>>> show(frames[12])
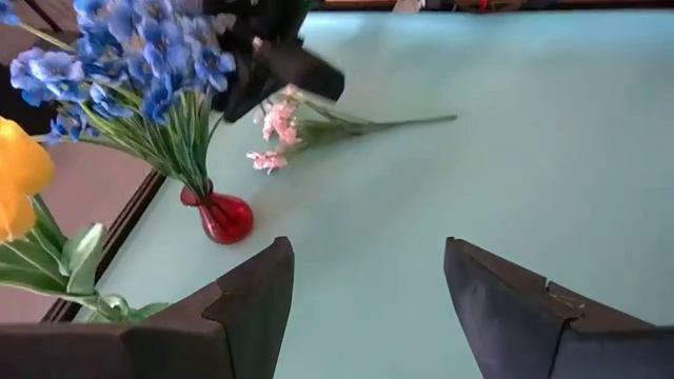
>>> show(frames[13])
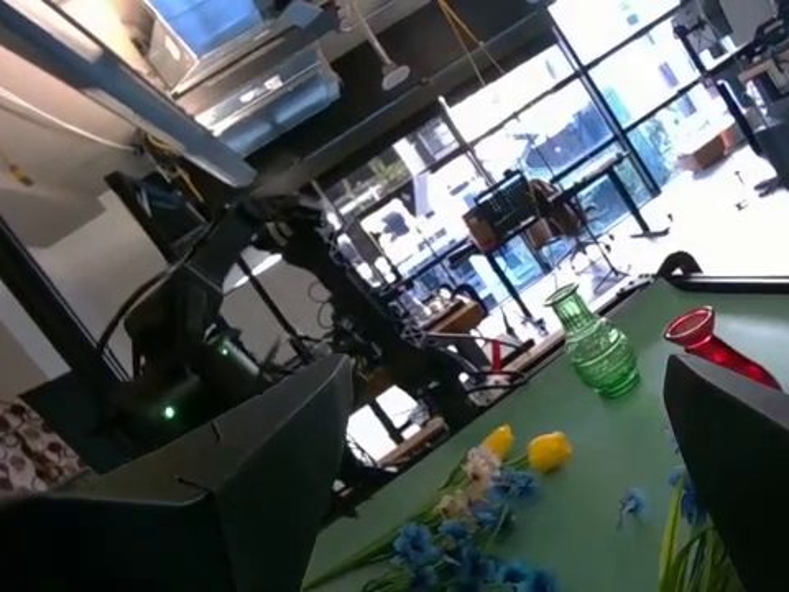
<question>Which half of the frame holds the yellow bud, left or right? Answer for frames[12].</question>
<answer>left</answer>
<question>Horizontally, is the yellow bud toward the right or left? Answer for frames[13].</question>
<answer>right</answer>
